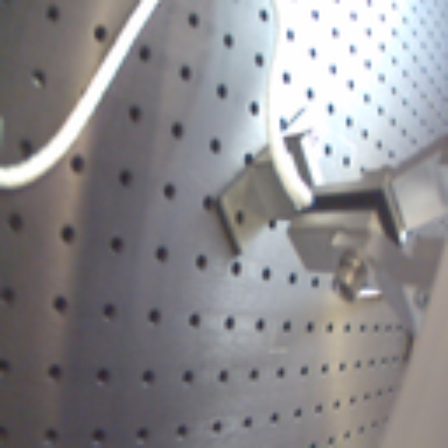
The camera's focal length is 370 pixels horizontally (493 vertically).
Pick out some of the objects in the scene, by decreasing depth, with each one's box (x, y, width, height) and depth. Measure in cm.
- metal bracket: [217, 150, 81, 102], 22.3 cm
- white cable: [0, 0, 161, 189], 13.9 cm

